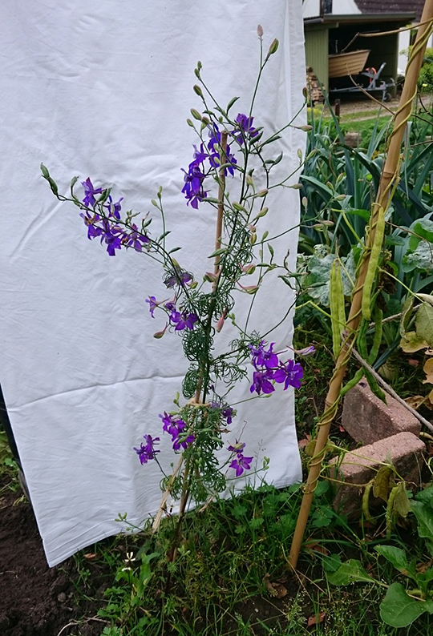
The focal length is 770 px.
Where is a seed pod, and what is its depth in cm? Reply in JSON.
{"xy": [373, 264], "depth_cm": 118.6}
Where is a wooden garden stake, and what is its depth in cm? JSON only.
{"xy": [220, 199], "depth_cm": 124.3}
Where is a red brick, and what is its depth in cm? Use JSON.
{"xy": [369, 465], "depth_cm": 156.0}
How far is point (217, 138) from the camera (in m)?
1.202
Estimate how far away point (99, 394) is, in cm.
151.3
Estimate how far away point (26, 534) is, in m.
1.669
